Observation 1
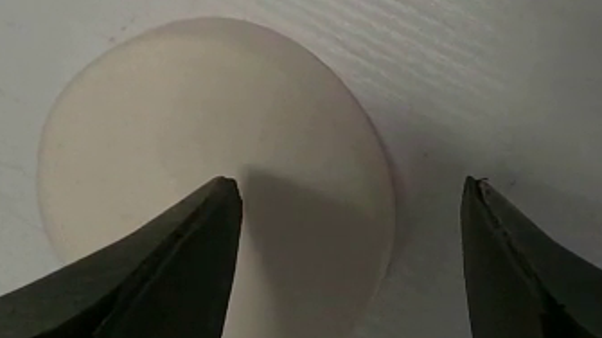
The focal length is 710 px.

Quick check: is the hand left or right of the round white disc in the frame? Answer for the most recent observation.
Right

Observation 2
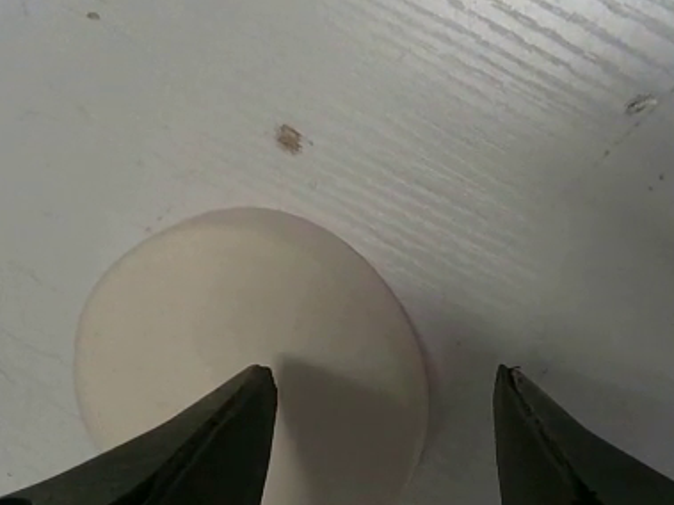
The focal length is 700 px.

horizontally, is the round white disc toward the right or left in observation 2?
Left

